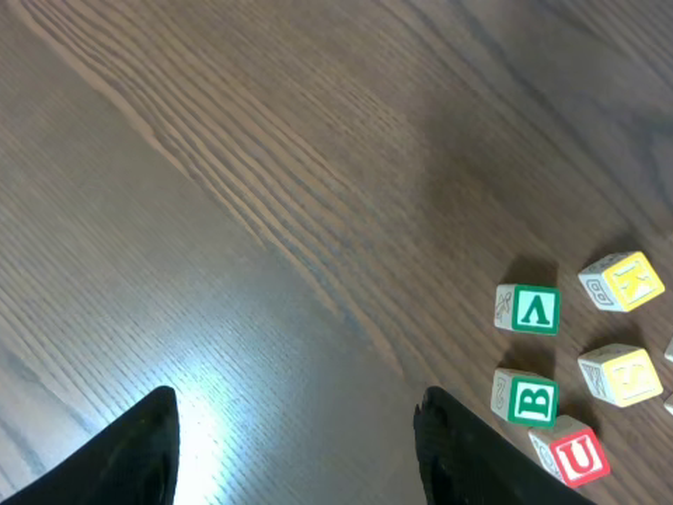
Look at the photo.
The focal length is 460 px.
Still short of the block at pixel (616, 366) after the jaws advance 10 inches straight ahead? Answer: no
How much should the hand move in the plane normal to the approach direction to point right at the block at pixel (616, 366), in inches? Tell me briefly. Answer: Go 8.2 inches to the right and 4.8 inches down.
